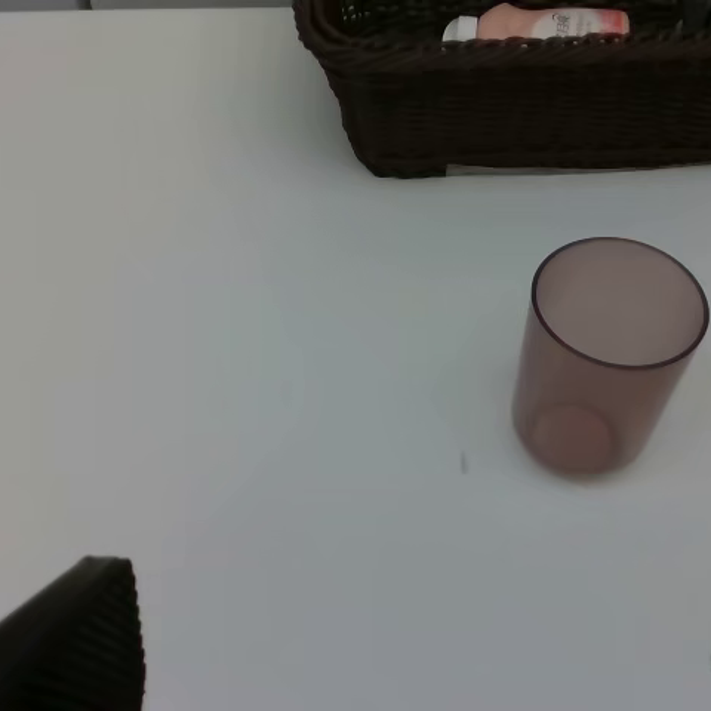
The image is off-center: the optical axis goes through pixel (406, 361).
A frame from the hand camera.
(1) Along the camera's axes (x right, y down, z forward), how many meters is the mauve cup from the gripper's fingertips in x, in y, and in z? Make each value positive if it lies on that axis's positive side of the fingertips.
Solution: [0.089, -0.049, 0.269]
